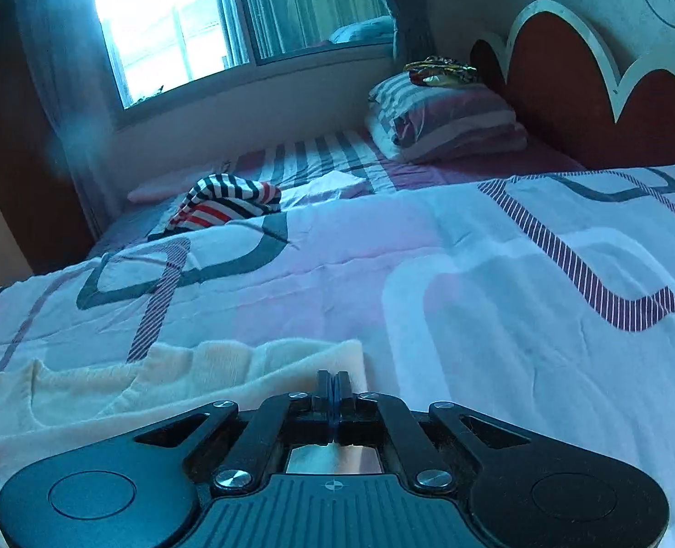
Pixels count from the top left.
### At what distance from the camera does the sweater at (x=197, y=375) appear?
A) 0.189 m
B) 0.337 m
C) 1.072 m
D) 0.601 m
A

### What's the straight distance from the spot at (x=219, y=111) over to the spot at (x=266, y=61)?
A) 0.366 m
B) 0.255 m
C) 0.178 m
A

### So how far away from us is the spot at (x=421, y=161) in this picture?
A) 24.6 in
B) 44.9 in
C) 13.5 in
B

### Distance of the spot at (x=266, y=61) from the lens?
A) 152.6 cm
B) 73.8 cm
A

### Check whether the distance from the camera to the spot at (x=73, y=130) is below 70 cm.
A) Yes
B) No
B

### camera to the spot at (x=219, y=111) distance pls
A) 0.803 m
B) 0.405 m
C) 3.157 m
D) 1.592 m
D

